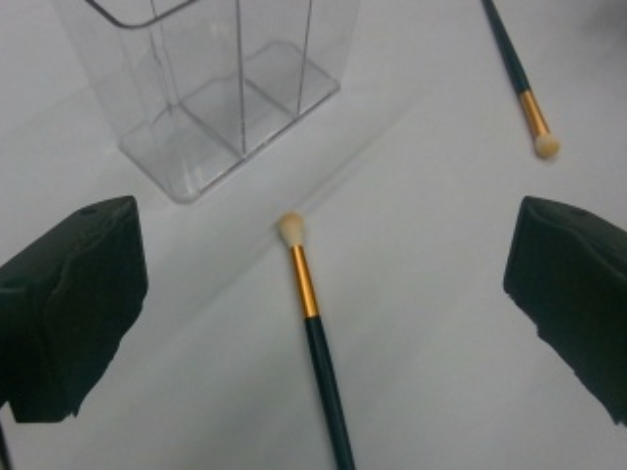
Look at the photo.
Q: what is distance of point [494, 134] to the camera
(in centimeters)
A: 26 cm.
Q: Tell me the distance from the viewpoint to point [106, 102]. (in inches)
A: It's 8 in away.
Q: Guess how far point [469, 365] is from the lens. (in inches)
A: Its depth is about 8 in.
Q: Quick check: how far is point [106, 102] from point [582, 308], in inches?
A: Looks like 8 in.
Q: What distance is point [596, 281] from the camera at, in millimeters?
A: That's 74 mm.
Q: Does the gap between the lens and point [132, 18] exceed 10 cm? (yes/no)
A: Yes.
